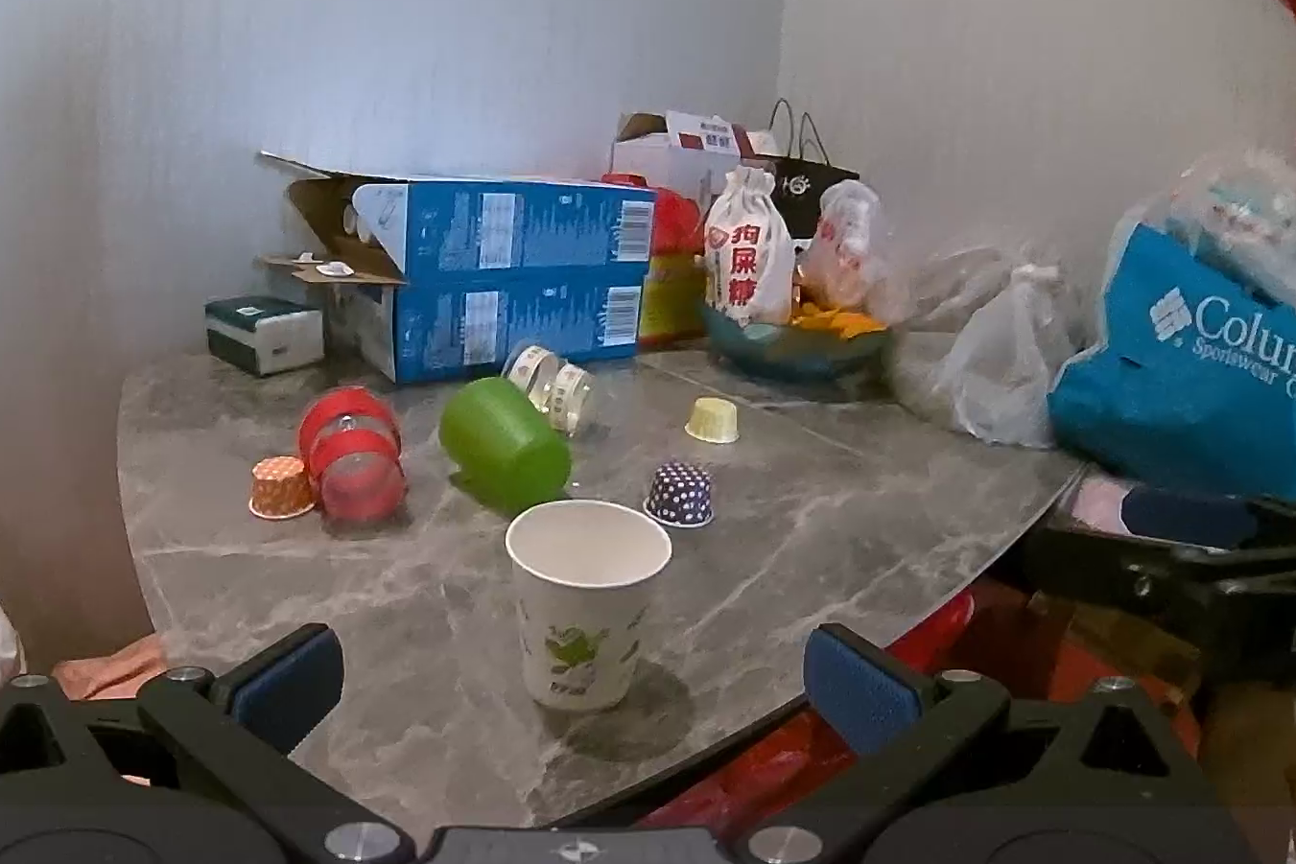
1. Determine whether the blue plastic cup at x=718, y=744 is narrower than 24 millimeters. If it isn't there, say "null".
null
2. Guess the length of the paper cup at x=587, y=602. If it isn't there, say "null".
96 millimeters
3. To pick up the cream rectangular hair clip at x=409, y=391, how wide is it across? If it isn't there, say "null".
null
